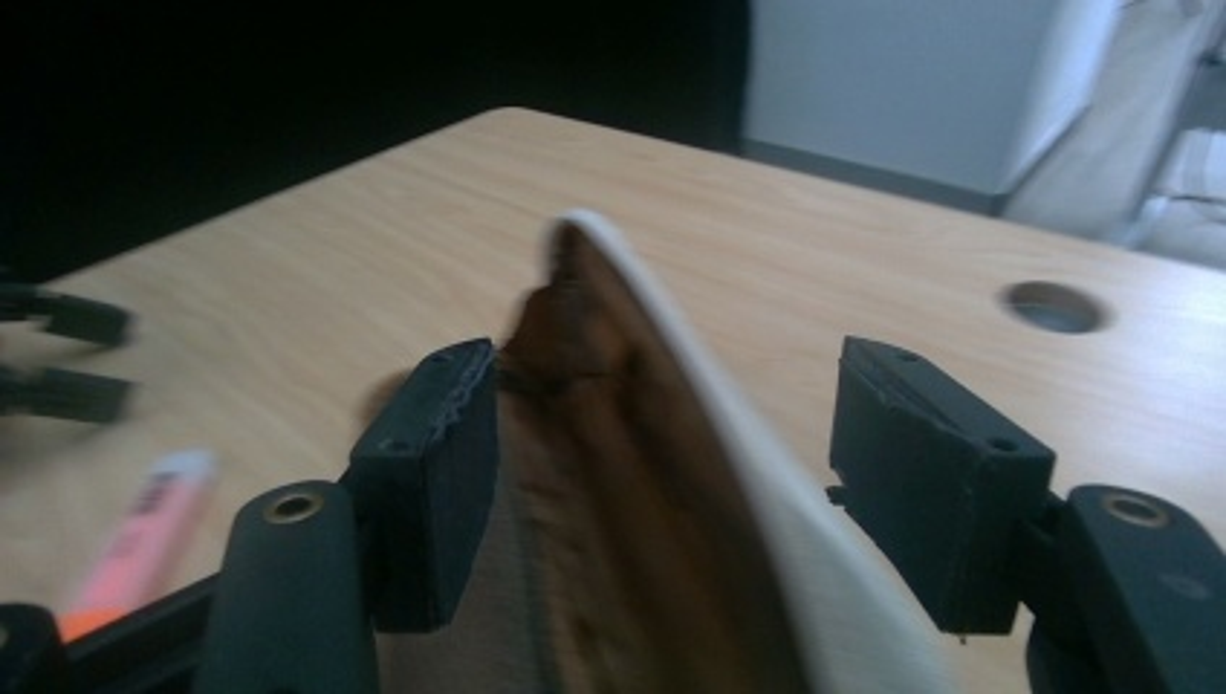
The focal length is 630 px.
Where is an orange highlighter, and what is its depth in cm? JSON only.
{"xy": [146, 542], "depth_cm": 24.7}
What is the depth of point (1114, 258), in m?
0.37
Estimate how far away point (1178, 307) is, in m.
0.33
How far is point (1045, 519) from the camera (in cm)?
6.9
